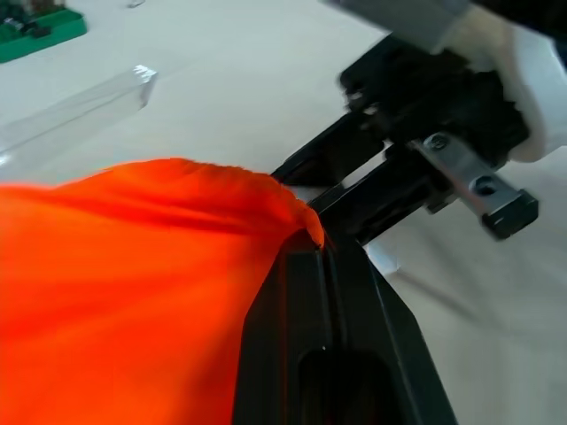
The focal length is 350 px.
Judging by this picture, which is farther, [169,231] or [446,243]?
[446,243]

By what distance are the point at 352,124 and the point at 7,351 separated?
0.16 m

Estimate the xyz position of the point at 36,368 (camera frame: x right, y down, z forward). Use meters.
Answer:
(-0.087, 0.055, 0.121)

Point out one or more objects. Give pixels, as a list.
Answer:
- orange cloth (124, 266)

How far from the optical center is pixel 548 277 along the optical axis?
161 mm

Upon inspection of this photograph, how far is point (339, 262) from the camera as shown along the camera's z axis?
0.237 feet

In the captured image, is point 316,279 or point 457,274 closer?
point 316,279

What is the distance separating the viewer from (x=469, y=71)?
4.22 inches

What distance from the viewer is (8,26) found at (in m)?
0.31

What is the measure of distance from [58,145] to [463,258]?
0.800 ft

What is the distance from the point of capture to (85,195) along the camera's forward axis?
0.469 ft

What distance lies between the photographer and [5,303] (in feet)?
0.43

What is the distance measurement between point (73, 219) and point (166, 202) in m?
0.05

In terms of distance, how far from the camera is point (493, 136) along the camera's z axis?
11.0 cm

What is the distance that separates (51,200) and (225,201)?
85 millimetres

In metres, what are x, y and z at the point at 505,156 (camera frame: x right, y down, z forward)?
(0.073, -0.019, 0.115)

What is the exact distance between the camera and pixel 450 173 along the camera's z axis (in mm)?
107

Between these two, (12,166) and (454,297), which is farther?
(12,166)
